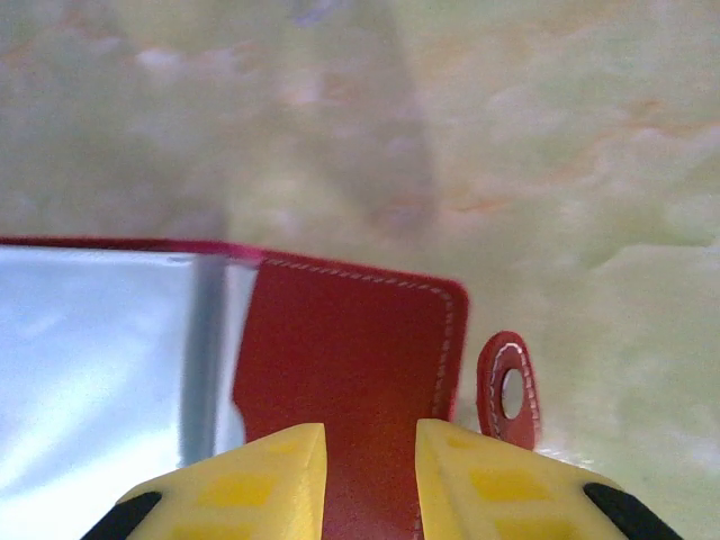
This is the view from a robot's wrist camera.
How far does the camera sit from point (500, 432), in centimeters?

11.0 cm

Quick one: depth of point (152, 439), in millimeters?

149 mm

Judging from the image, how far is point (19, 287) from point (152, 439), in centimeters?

7.6 cm

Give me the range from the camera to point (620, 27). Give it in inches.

4.2 in

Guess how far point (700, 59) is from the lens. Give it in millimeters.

102 mm

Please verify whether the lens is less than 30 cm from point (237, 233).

Yes

